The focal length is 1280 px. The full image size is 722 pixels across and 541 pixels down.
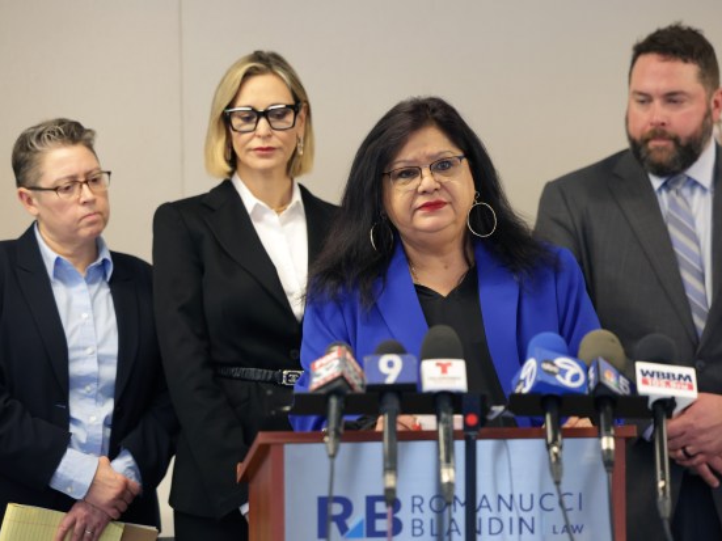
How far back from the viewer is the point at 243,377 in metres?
3.70

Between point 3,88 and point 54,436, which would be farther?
point 3,88

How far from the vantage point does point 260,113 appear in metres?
3.95

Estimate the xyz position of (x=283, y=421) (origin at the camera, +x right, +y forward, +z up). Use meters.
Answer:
(-0.22, 3.66, -0.43)

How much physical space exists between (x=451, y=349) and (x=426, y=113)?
113cm

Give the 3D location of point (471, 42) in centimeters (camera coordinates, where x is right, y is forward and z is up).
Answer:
(47, 550, 98)

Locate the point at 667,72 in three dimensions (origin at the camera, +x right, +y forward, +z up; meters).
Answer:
(0.93, 3.87, 0.60)

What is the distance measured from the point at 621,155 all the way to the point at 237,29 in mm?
2004

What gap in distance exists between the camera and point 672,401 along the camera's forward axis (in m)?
2.33

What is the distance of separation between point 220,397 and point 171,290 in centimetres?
36

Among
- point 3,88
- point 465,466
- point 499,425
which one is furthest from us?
point 3,88

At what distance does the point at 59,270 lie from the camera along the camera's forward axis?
3879mm

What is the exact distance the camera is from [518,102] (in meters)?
5.54

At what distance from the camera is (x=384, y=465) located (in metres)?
2.19

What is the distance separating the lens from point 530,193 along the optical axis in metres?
5.51

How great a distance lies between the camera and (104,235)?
5304 mm

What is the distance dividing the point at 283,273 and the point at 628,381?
167 centimetres

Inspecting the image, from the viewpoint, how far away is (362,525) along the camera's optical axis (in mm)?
2309

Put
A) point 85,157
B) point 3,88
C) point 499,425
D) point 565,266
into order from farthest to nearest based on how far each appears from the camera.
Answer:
1. point 3,88
2. point 85,157
3. point 565,266
4. point 499,425

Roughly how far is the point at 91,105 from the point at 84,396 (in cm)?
188

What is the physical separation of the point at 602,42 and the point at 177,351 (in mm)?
2743

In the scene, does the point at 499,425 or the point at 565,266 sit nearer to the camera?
the point at 499,425

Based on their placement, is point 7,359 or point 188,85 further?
point 188,85
